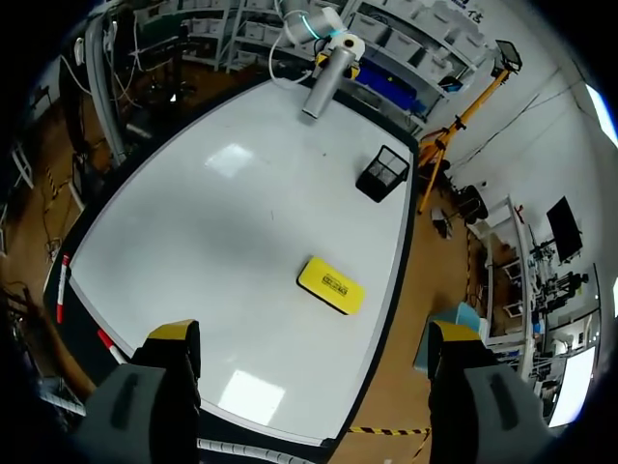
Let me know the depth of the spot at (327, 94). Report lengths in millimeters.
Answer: approximately 370 mm
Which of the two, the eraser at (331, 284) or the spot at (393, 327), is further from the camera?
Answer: the spot at (393, 327)
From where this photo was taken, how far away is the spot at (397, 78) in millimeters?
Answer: approximately 1451 mm
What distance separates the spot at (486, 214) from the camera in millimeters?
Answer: approximately 1229 mm
